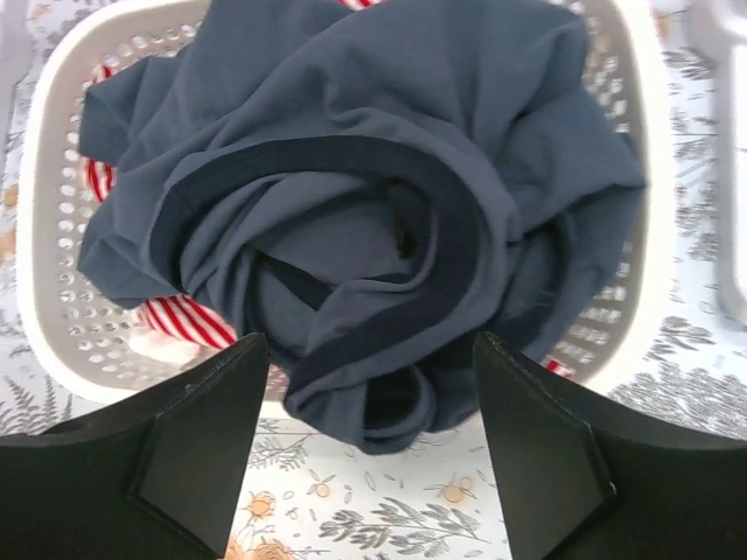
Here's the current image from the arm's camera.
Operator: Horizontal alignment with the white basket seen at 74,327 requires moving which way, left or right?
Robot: Left
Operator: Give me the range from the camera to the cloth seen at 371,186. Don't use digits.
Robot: Twenty-one centimetres
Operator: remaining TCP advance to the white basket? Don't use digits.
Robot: Eight centimetres
